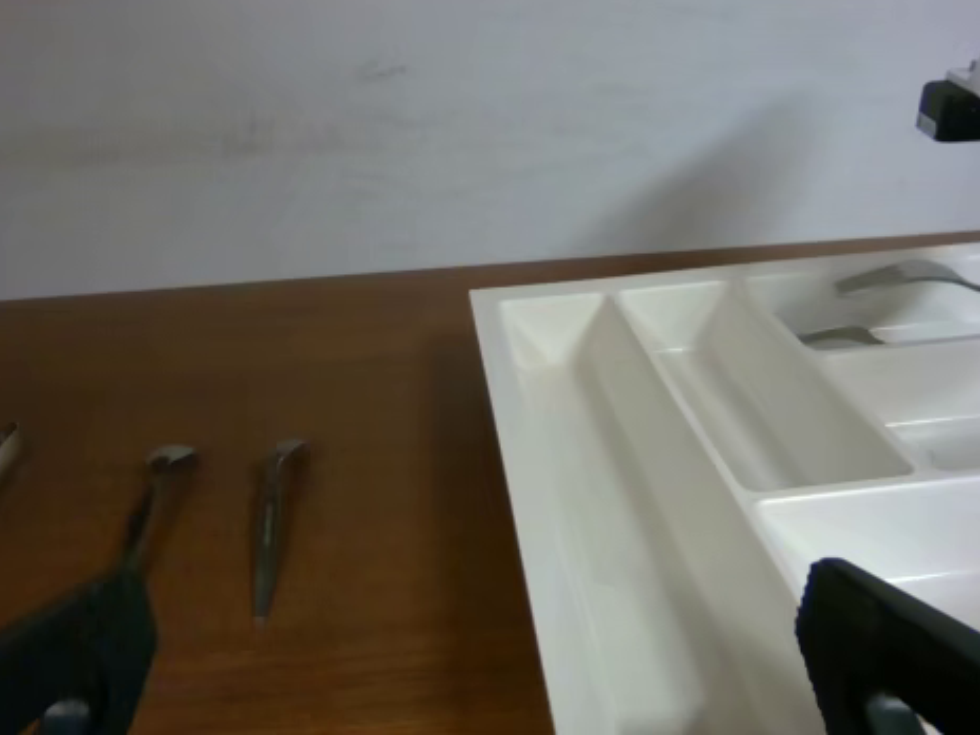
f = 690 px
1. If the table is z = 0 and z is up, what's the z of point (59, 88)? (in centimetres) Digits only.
17.1
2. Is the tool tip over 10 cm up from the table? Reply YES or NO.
YES
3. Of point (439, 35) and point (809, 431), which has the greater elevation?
point (439, 35)
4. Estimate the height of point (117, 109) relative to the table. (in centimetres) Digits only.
15.3
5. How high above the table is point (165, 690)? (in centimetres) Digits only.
0.0
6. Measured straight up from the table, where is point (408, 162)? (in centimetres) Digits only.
9.4
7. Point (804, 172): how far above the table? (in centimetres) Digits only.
6.2
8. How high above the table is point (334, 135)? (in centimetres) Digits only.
12.0
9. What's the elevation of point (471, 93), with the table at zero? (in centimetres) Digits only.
14.5
